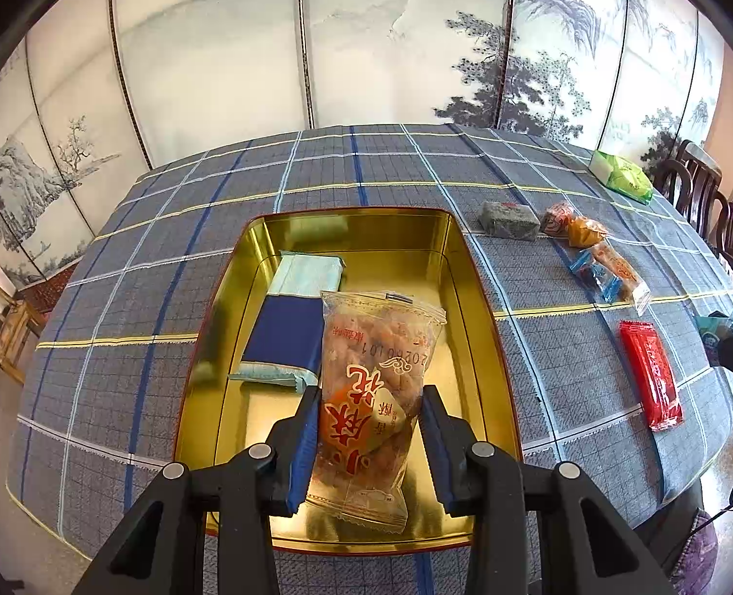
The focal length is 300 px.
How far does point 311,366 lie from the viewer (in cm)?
18.7

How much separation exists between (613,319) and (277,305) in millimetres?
312

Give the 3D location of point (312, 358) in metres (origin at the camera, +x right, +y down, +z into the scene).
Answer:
(-0.035, 0.040, 0.190)

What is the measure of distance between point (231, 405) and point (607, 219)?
52.9 centimetres

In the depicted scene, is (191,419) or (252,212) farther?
(252,212)

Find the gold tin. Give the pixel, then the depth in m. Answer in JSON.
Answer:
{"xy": [476, 327], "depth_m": 0.191}

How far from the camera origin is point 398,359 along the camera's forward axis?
0.111 meters

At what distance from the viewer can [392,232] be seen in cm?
25.8

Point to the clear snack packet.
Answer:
[374, 376]

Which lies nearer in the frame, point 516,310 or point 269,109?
point 516,310

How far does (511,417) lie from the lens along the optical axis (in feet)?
0.418

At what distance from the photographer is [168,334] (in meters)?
0.223

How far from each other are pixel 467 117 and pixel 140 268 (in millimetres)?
799

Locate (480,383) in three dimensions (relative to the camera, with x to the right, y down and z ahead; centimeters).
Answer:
(7.5, 5.6, 18.0)

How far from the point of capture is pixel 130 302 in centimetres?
25.1

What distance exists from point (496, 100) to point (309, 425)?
86.6 centimetres

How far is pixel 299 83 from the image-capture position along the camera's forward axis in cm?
57.6

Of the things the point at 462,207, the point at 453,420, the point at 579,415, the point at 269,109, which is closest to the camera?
the point at 453,420

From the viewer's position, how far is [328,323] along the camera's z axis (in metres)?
0.121
